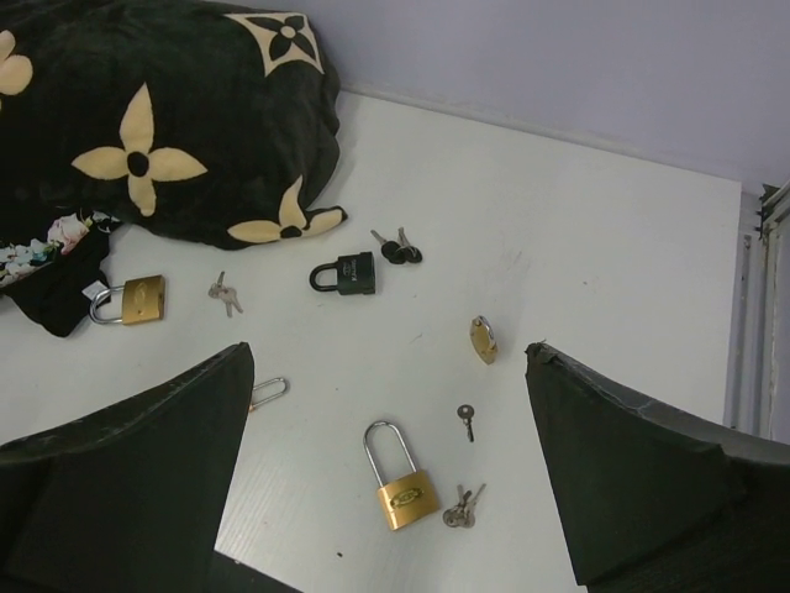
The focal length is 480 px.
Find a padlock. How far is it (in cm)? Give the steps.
Location: (407, 499)
Edge pixels: (378, 421), (416, 520)
Size in pixels = sqrt((416 - 378)^2 + (520 - 421)^2) = 106 px
Real size ≈ 11.6 cm
Distance = focal length * real size / size in pixels = 480 * 11.6 / 106 = 52.5 cm
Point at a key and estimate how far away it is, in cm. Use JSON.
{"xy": [464, 410], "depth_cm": 56.7}
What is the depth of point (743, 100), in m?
0.605
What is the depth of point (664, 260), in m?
0.645
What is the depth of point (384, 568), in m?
0.497
